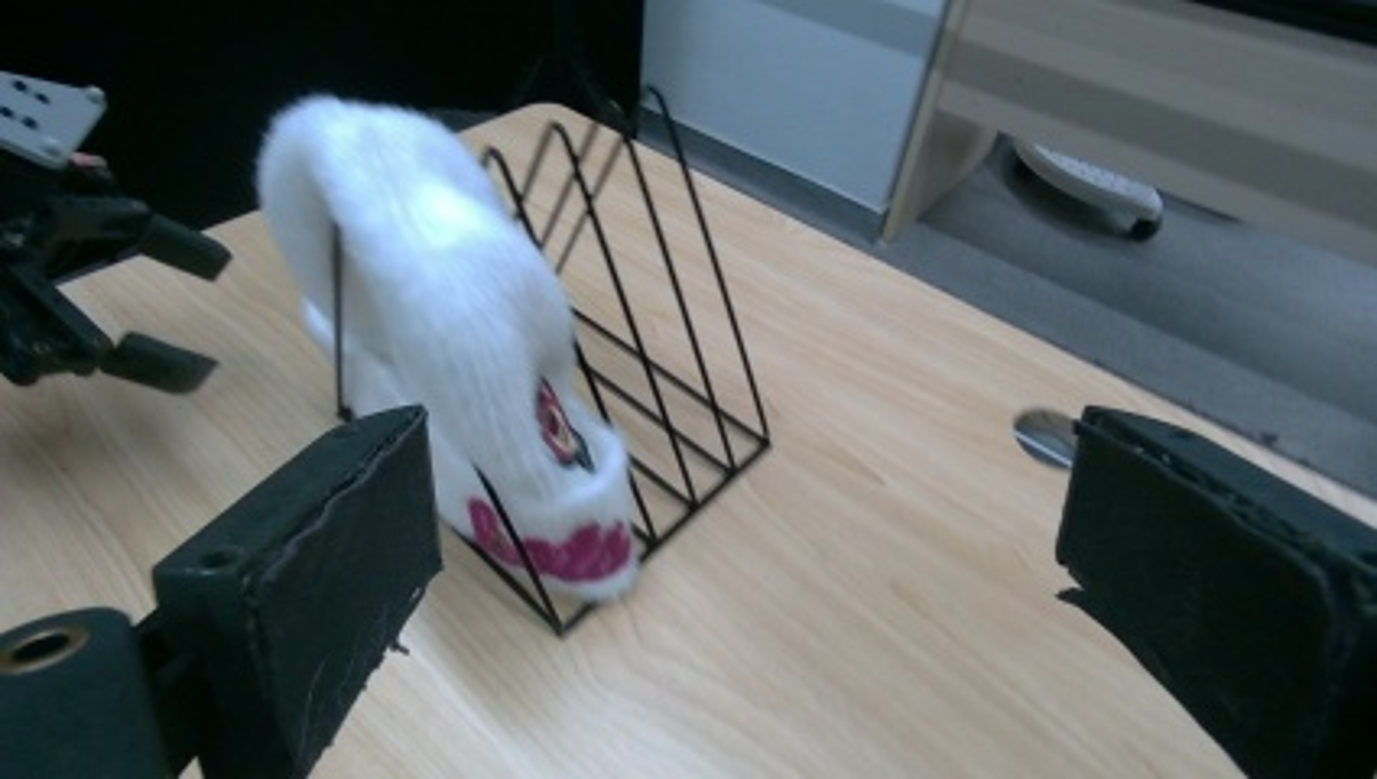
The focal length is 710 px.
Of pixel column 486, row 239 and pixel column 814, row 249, pixel column 814, row 249 is lower.
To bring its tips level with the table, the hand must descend 0.23 m.
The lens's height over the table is 0.31 m.
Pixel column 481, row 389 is 0.13 m above the table.
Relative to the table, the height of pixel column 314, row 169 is 0.19 m.
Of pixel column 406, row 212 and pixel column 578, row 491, pixel column 578, row 491 is lower.
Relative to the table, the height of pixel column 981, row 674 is 0.00 m.
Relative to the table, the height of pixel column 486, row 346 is 0.15 m.
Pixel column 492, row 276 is 0.16 m above the table.
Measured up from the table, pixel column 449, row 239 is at 0.17 m.
